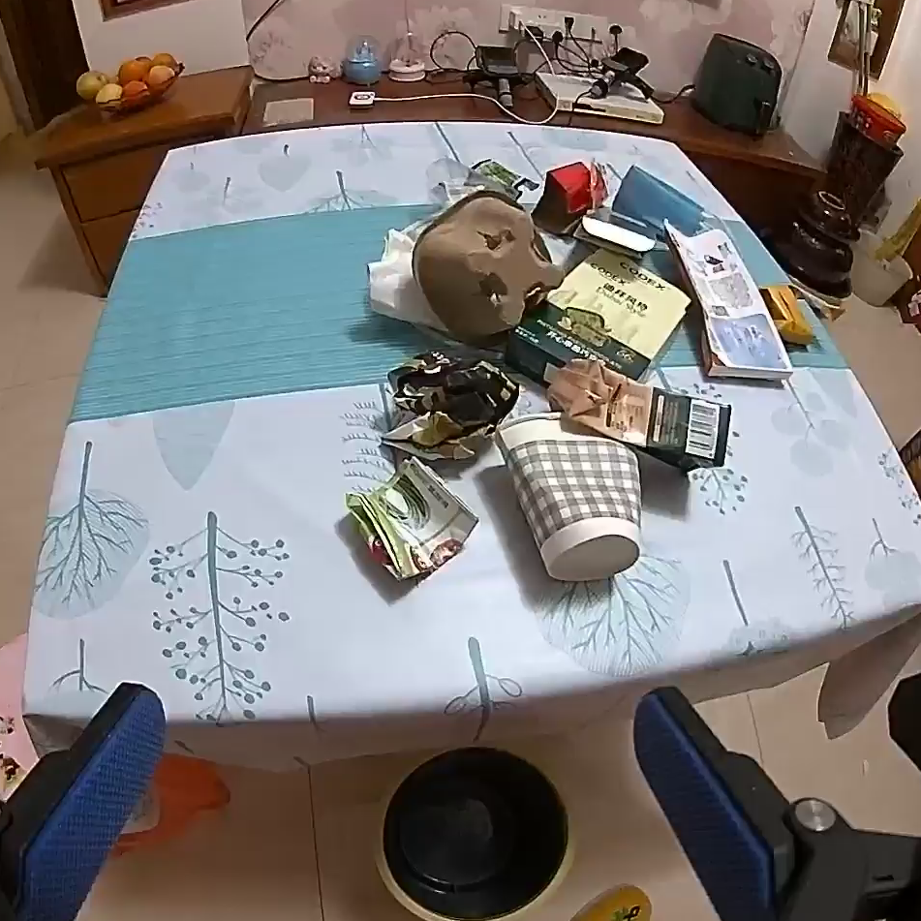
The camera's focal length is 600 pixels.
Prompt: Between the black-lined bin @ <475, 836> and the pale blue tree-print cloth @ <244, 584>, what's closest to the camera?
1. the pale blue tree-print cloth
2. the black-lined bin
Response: 1

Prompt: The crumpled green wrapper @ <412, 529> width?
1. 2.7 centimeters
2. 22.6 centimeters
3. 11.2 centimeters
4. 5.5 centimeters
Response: 4

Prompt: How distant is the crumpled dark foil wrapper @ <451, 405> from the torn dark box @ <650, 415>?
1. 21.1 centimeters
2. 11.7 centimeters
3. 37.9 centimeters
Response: 2

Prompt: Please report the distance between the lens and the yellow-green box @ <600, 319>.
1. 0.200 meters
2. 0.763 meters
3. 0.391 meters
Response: 3

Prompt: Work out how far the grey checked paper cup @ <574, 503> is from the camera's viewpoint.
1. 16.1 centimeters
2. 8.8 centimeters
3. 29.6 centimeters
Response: 3

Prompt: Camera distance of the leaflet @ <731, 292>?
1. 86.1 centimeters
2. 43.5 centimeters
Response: 2

